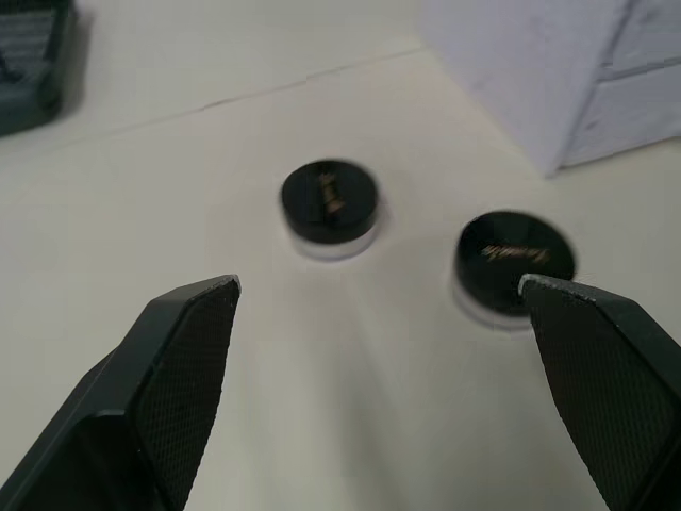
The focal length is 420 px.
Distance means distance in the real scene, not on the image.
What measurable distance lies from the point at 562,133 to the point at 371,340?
15.0 cm

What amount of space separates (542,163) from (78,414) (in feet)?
0.837

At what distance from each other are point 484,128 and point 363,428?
0.212 meters

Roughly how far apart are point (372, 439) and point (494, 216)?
0.377 ft

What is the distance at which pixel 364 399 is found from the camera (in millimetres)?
178

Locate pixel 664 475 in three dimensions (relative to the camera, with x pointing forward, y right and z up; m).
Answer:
(0.060, 0.047, -0.032)

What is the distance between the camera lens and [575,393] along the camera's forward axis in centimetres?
7.9

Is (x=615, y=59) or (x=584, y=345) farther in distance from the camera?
(x=615, y=59)

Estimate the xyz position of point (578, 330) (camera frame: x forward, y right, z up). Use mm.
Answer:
(78, 44, -14)

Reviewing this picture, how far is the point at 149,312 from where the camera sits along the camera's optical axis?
7.1 cm

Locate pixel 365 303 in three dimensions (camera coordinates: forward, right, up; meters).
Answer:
(0.208, 0.012, -0.024)

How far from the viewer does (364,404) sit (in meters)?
0.176

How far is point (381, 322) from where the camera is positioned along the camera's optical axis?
7.89 inches

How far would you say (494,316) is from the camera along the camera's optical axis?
0.595 feet

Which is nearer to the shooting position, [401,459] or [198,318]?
[198,318]

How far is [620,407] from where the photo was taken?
0.066 m

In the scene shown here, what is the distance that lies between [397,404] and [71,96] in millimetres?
348

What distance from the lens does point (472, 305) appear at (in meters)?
0.187

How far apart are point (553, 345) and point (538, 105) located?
0.631 feet

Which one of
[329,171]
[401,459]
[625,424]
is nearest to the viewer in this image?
[625,424]

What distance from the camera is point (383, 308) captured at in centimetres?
20.5

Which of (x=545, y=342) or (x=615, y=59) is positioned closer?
(x=545, y=342)

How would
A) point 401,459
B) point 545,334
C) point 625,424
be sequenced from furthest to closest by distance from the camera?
point 401,459
point 545,334
point 625,424
